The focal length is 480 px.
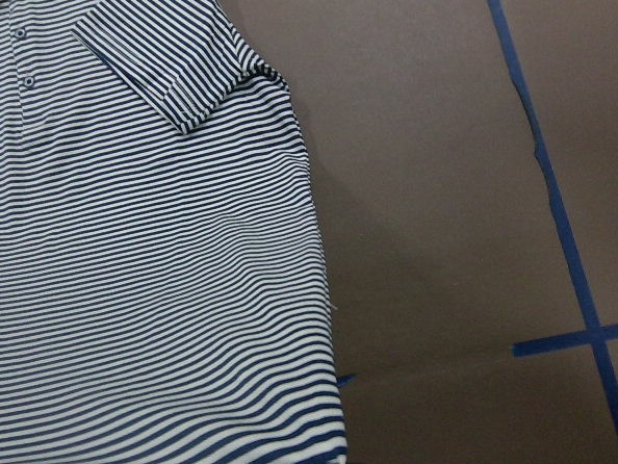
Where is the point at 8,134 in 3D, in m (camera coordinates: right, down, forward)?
(-0.255, -0.083, 0.403)

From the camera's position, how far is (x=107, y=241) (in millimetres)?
372

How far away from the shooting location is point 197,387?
29.5 centimetres

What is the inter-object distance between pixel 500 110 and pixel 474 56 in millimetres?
52

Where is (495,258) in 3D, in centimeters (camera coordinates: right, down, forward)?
(14.2, 2.0, 36.8)

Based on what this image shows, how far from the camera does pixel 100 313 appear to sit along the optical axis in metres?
0.348

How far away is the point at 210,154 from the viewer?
0.371 m

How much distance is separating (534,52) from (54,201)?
15.90 inches

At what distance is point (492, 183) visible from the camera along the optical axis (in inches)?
14.88

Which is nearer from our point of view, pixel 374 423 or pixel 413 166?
pixel 374 423

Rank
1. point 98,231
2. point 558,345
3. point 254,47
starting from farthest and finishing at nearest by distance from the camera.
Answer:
point 254,47, point 98,231, point 558,345

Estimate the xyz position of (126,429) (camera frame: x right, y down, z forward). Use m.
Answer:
(-0.108, 0.117, 0.283)

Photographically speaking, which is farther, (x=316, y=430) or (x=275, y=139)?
(x=275, y=139)

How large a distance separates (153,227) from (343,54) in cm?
21.6

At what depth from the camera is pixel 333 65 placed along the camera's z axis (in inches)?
16.28

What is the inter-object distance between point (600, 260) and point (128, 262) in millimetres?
350

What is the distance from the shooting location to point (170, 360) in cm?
31.3

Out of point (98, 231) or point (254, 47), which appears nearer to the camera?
point (98, 231)

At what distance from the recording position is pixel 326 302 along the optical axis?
29.8cm

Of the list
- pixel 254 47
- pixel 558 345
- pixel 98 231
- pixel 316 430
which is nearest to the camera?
pixel 316 430

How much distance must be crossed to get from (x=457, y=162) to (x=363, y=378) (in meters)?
0.184

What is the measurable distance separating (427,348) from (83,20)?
0.402 meters

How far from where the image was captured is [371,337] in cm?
37.2
